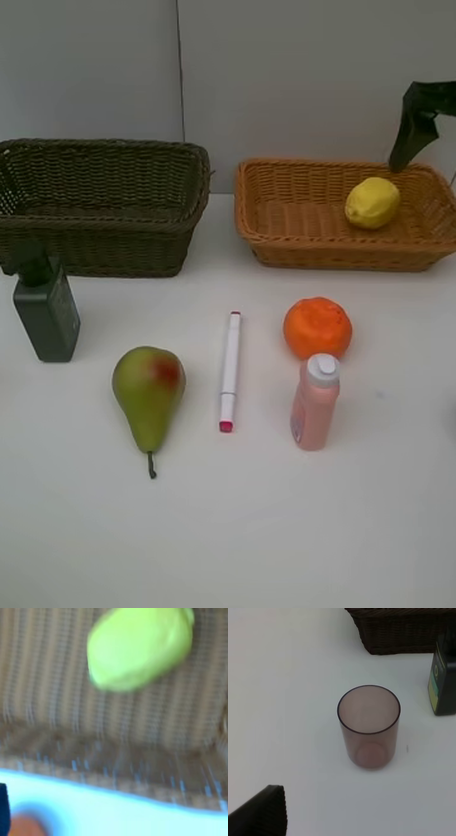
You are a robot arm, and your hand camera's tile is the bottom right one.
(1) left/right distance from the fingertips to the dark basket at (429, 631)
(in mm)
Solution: 97 millimetres to the right
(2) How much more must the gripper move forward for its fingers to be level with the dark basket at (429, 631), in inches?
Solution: 15.8 inches
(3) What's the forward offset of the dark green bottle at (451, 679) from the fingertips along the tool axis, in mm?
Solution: 263 millimetres
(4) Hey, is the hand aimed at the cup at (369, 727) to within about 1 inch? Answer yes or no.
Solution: No
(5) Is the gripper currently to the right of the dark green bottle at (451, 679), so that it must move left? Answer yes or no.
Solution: No
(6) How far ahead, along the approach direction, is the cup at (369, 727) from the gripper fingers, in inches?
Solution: 9.4 inches
